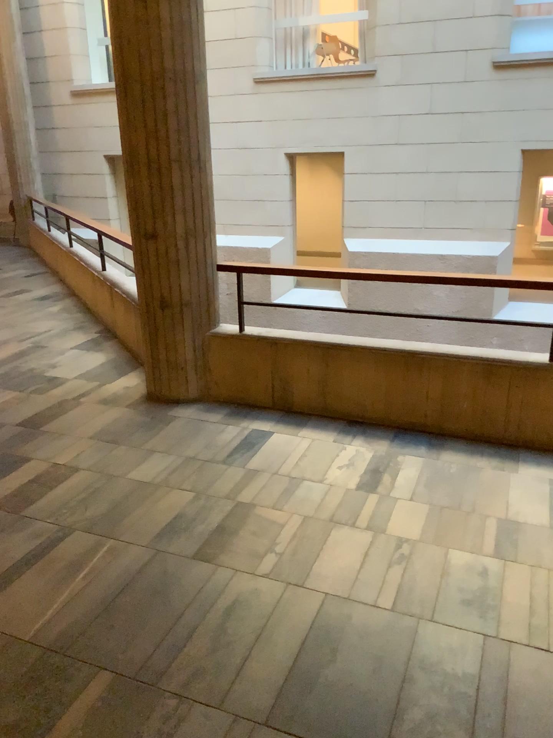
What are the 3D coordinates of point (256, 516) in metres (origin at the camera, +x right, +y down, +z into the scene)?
(-0.09, 0.72, 2.83)

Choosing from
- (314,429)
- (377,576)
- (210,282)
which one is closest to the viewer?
(377,576)

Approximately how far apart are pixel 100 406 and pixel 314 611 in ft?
7.63

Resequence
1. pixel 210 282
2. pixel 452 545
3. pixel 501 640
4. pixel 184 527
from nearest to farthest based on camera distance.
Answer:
1. pixel 501 640
2. pixel 452 545
3. pixel 184 527
4. pixel 210 282

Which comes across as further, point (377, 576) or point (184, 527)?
point (184, 527)

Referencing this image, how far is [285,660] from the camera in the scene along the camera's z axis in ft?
6.61

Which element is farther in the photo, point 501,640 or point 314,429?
point 314,429

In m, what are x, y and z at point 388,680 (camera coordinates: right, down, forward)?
(0.36, 1.01, 1.93)

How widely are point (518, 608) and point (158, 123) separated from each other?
120 inches

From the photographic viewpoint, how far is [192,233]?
379 centimetres

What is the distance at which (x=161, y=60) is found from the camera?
3432 mm

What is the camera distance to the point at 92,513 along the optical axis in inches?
113

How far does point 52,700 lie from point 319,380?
7.67 feet

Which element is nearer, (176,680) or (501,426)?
(176,680)

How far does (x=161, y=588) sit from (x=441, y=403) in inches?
76.5

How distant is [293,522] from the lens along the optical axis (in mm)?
2775

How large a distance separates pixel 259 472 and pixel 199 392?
1.09 meters

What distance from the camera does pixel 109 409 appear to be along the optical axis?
13.2 feet

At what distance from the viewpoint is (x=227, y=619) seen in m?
2.19

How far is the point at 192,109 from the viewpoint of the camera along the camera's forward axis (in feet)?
11.6

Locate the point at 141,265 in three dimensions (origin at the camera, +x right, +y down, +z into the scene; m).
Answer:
(-0.84, -0.60, 3.81)

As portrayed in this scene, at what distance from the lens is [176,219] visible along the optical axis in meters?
3.72

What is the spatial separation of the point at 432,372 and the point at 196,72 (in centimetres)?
219
